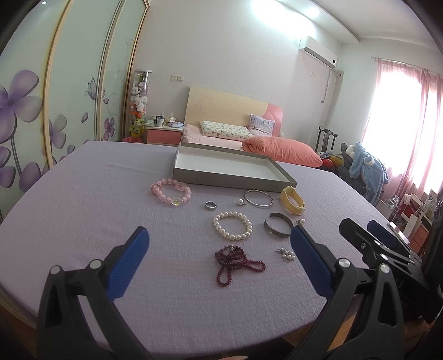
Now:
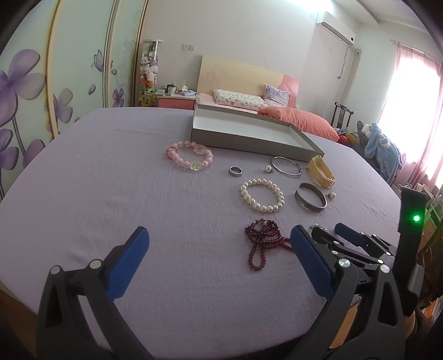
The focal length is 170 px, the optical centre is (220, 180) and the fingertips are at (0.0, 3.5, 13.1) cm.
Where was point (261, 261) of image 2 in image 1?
[227, 279]
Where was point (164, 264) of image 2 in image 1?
[149, 278]
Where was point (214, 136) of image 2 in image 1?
[193, 174]
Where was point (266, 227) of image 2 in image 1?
[233, 252]
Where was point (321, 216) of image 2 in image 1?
[288, 241]
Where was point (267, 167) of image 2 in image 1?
[239, 200]
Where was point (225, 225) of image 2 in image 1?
[198, 251]
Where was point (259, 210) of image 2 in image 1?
[228, 238]
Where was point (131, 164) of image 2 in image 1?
[122, 198]
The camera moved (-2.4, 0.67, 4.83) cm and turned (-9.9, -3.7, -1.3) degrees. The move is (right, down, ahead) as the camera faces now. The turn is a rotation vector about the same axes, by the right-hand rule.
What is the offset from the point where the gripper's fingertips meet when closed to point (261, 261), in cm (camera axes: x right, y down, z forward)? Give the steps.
In image 1: (227, 279)
Lens distortion: too large to triangulate
Estimated depth ≈ 16.5 cm
Right of the camera ≈ 4.3 cm
Down from the camera ≈ 8.6 cm
Offset = (right, down, depth) - fingertips = (4.3, 8.6, 16.5) - (0.0, 3.5, 13.1) = (4.3, 5.1, 3.4) cm
Between the fingers? no
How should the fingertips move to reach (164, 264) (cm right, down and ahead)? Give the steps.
In image 1: (149, 278)
Lens distortion: too large to triangulate
Estimated depth ≈ 14.2 cm
Right of the camera ≈ -5.3 cm
Down from the camera ≈ 7.9 cm
Offset = (right, down, depth) - fingertips = (-5.3, 7.9, 14.2) - (0.0, 3.5, 13.1) = (-5.3, 4.4, 1.1) cm
Between the fingers? no
